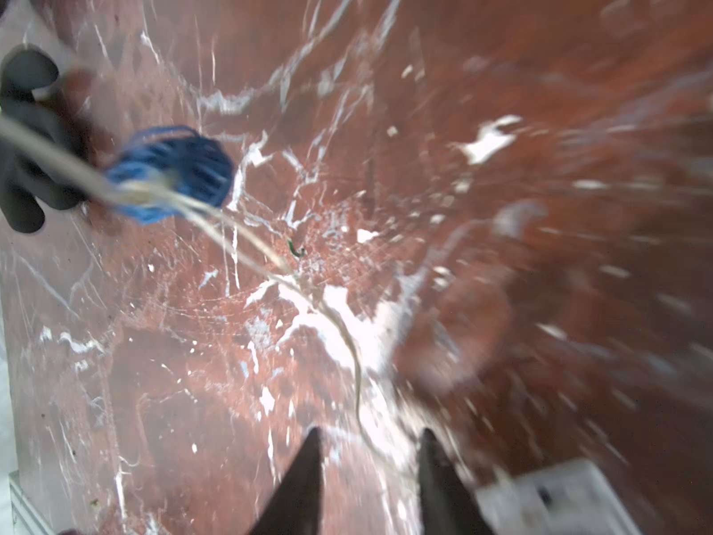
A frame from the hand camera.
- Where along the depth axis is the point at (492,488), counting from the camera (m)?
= 0.094
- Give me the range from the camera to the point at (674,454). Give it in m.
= 0.070
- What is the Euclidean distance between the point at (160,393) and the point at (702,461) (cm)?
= 26.6
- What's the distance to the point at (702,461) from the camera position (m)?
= 0.068
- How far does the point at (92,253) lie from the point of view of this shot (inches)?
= 10.5
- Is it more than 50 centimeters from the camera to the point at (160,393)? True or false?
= False
